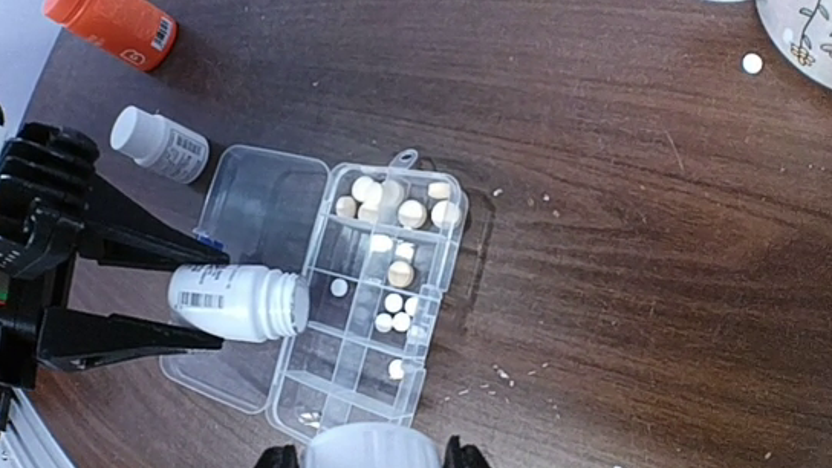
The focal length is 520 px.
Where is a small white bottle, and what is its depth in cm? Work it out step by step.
Location: (161, 146)
Edges: (148, 167), (171, 121)
Apparent size = √((171 − 148)² + (167 − 121)²) = 51 px
Actual size ≈ 3.1 cm
Distance from the camera = focal length × actual size / apparent size = 520 × 3.1 / 51 = 31.6 cm
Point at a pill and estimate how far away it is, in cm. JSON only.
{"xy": [412, 214], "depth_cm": 22.7}
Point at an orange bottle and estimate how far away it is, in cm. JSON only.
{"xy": [89, 3], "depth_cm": 33.5}
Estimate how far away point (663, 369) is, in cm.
15.8
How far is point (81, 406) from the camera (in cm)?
33.3
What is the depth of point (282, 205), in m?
0.28
